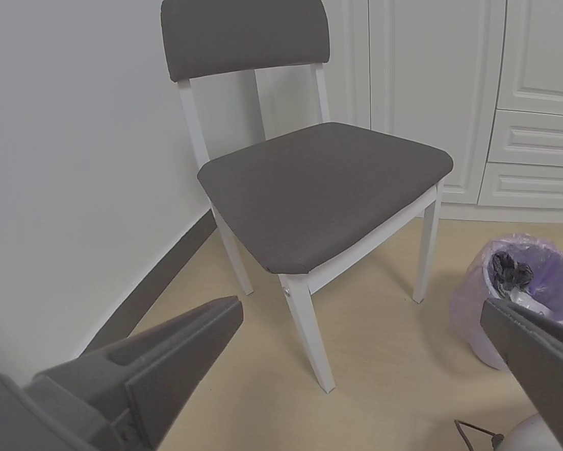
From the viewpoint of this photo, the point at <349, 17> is 23.1 inches away.
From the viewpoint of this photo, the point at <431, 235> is 20.1 inches away.
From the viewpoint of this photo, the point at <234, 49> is 18.2 inches away.
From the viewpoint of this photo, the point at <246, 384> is 23.9 inches away.
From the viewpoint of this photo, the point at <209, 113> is 37.8 inches away.
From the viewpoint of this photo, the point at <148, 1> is 23.4 inches away.
